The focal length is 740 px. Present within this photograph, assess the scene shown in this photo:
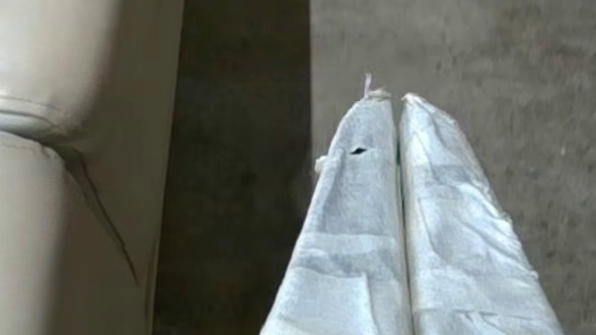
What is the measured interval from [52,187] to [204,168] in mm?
466

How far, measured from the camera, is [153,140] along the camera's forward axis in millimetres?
526

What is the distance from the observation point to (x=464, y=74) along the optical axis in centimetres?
85.3

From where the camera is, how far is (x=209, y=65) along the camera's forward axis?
85.9cm

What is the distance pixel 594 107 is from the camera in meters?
0.832

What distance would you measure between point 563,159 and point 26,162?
0.628 meters

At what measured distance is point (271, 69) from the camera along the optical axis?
856 mm

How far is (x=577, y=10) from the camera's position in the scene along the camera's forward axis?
2.945ft

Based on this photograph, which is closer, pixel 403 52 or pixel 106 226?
pixel 106 226

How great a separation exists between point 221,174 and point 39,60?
44.8 centimetres

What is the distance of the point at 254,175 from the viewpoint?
0.793 meters

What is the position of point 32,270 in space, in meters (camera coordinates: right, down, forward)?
(-0.108, 0.042, 0.305)

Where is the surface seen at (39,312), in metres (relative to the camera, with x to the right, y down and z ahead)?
(-0.104, 0.058, 0.299)

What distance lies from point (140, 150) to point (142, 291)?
12.2 cm

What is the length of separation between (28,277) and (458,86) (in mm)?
632

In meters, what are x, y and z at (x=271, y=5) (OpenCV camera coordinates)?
(-0.032, -0.199, 0.901)

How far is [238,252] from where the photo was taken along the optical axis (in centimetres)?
75.0

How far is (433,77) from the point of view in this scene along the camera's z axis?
33.52 inches

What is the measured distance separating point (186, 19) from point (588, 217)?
51.2cm
